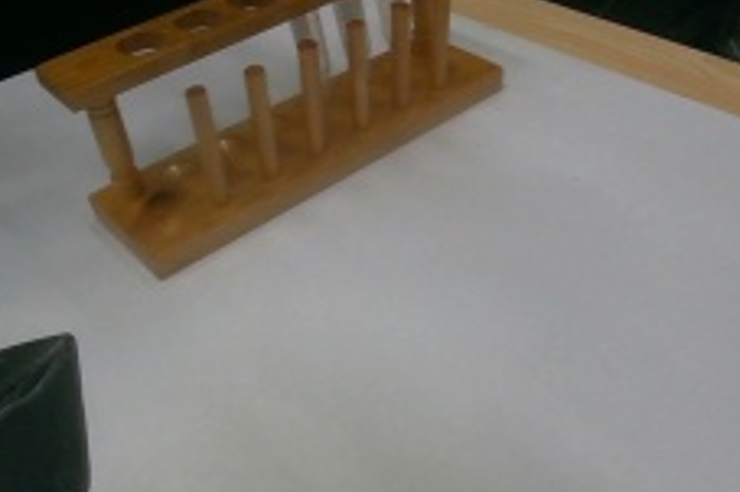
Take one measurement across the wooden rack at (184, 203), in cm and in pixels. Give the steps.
True size: about 19.6 cm
Edges: (109, 168), (448, 24)
Apparent size = sqrt((448 - 109)^2 + (168 - 24)^2) = 368 px
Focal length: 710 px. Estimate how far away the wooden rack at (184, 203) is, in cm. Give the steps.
Depth = focal length * true size / apparent size = 710 * 19.6 / 368 = 37.8 cm
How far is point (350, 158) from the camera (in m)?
0.371
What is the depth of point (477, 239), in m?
0.337
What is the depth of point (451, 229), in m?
0.343
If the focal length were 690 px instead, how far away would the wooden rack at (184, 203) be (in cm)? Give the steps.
Depth = focal length * true size / apparent size = 690 * 19.6 / 368 = 36.8 cm
